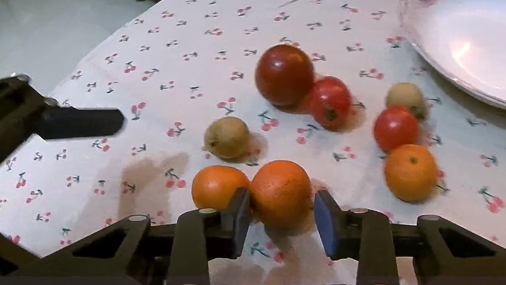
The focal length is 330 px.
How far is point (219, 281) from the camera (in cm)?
15.5
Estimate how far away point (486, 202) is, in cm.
15.8
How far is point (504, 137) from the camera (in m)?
0.182
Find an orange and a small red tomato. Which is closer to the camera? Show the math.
Orange: pixel (411, 170), depth ≈ 16.0 cm
Small red tomato: pixel (330, 99), depth ≈ 19.7 cm
Depths: 16.0 < 19.7
Closer: orange
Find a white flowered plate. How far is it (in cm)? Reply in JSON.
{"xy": [498, 39], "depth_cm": 23.4}
